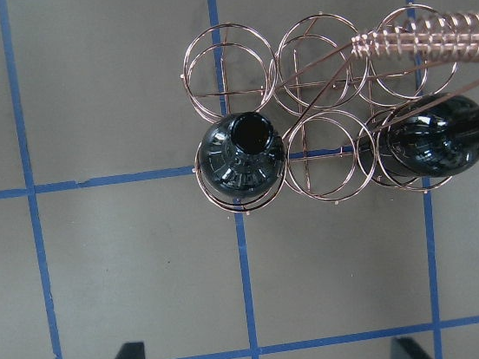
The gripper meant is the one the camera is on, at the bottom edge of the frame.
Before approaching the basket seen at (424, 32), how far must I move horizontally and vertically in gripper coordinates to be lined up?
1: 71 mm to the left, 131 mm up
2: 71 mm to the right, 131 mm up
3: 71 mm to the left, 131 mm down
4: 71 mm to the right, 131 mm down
2
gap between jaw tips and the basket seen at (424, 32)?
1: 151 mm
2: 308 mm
1
